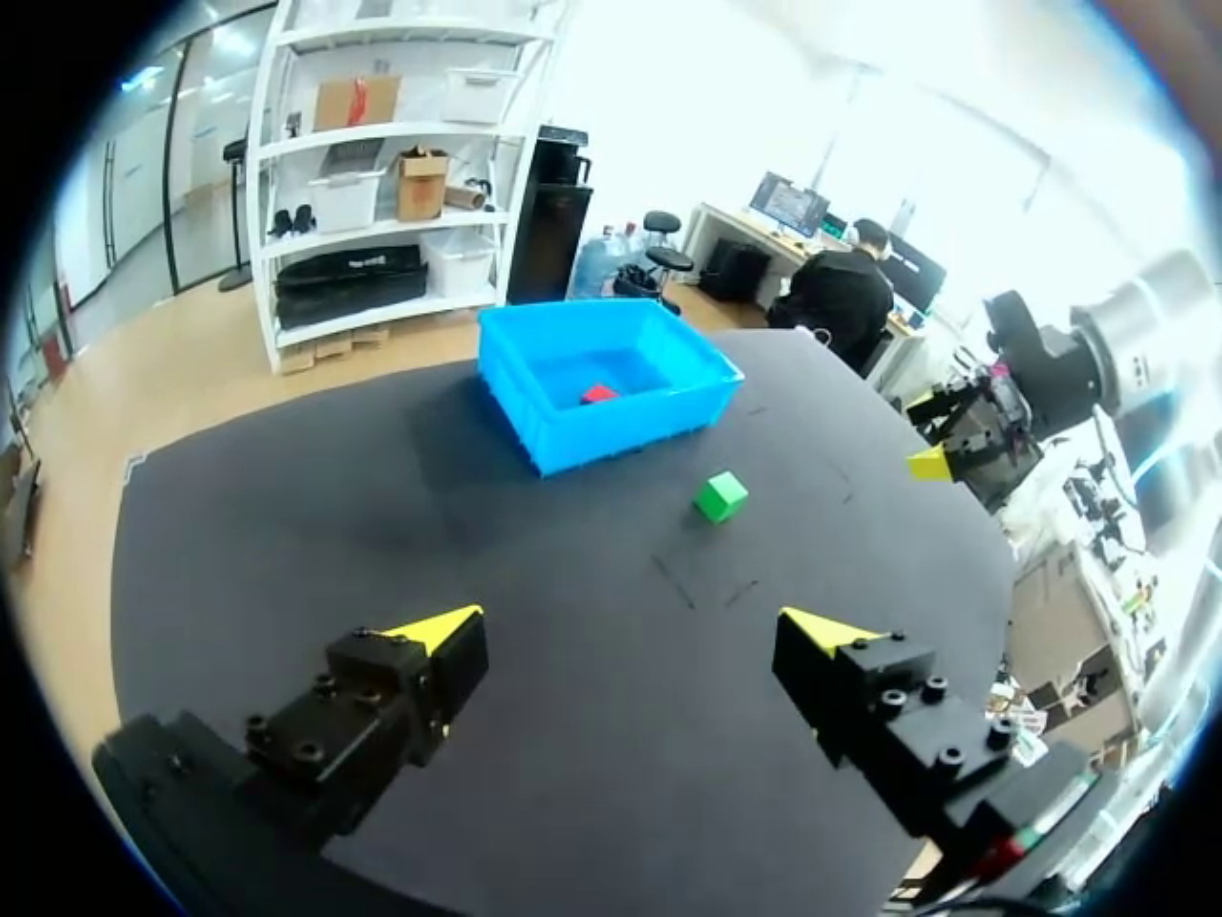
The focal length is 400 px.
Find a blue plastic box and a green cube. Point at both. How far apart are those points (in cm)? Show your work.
Blue plastic box: at (545, 352), depth ≈ 42.1 cm
Green cube: at (722, 495), depth ≈ 33.2 cm
Offset in the image plane ≈ 22.7 cm
Depth offset = 42.1 − 33.2 = 8.9 cm
Straight-line distance = √(offset in the image plane² + depth offset²) = √(22.7² + 8.9²) = 24.4 cm
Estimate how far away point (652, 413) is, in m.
0.35
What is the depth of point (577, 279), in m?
2.05
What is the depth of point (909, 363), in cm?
231.8
